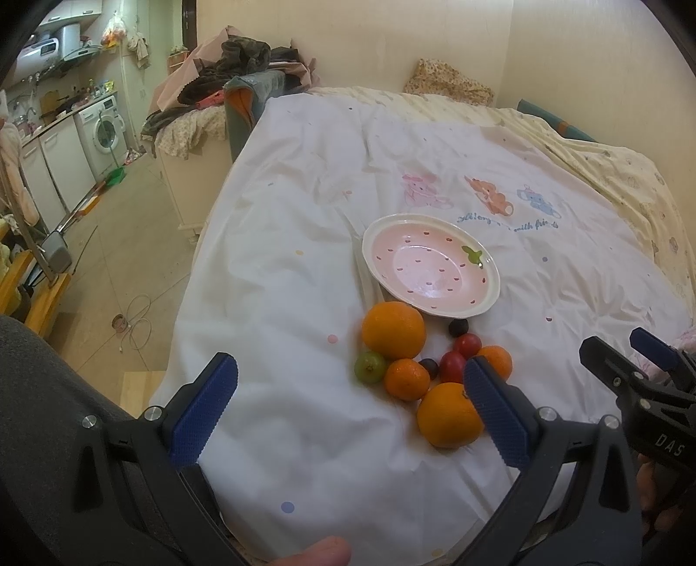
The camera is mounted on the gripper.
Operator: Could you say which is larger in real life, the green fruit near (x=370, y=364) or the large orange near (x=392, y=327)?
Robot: large orange
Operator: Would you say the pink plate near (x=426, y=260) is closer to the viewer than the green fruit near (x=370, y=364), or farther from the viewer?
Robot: farther
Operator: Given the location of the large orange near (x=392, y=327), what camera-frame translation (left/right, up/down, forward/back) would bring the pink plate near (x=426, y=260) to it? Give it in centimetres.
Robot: left: 7.2, then down: 7.1, then back: 13.8
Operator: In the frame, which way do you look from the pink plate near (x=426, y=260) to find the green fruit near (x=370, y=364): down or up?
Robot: down
